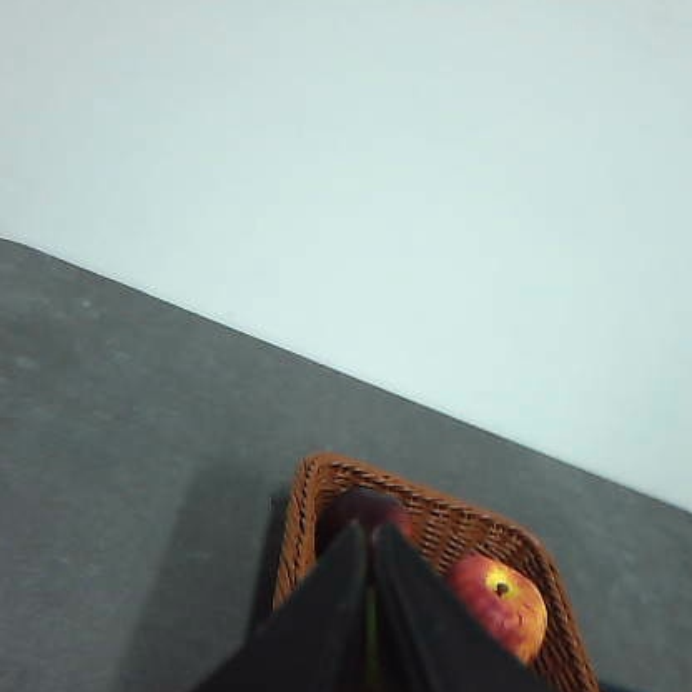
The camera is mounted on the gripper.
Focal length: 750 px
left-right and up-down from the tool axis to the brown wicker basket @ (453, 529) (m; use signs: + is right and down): +0.057, +0.229
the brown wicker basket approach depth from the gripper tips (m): 0.360
